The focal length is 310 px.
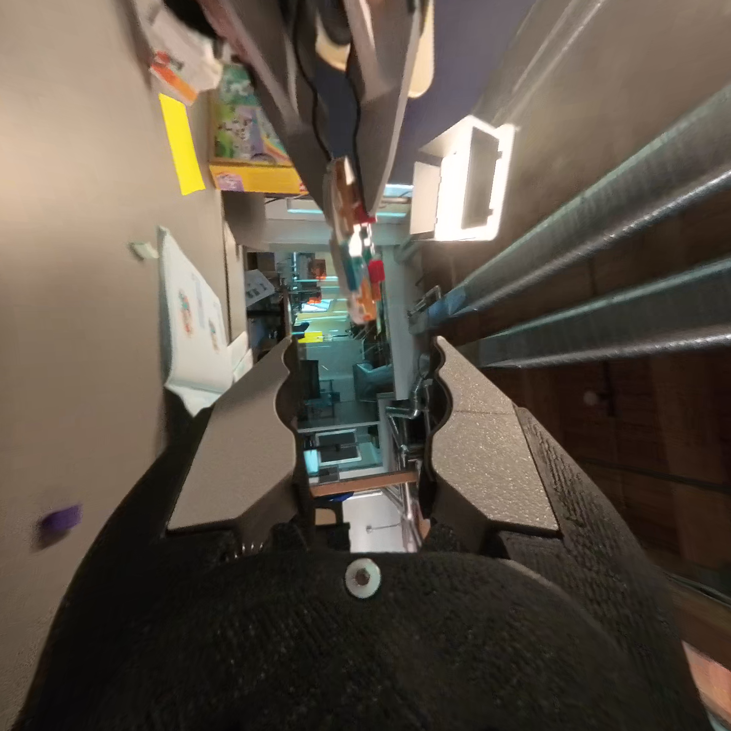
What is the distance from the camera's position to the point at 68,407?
0.13m

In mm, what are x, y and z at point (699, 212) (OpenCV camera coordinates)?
(2256, -1032, 2071)

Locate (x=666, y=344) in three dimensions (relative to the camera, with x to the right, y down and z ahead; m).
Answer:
(1.761, -0.123, 1.792)

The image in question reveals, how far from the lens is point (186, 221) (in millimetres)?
313

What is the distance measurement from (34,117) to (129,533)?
0.18 meters

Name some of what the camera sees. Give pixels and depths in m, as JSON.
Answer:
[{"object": "beige table", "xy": [79, 276], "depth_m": 0.147}, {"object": "purple brick", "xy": [61, 522], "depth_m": 0.120}, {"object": "assembly", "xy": [358, 261], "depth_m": 0.123}, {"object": "lego box", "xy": [245, 130], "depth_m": 0.430}, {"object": "yellow sheet", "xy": [180, 146], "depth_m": 0.308}, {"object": "instruction booklet", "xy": [193, 316], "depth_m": 0.295}]

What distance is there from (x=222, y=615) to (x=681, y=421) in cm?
308.6

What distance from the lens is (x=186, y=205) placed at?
0.31m

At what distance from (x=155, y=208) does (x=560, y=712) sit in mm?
323

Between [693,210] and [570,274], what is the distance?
973mm

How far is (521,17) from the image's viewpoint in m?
1.37

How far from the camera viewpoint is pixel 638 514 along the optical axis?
260.1 centimetres

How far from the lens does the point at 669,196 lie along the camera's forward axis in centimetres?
163.6

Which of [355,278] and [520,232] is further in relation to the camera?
[520,232]

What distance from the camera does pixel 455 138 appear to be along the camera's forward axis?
0.69 m

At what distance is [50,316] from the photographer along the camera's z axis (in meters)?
0.13

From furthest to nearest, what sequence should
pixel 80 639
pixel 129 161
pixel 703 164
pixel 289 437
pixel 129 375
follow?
pixel 703 164, pixel 129 161, pixel 129 375, pixel 289 437, pixel 80 639

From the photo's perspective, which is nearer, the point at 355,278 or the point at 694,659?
the point at 355,278
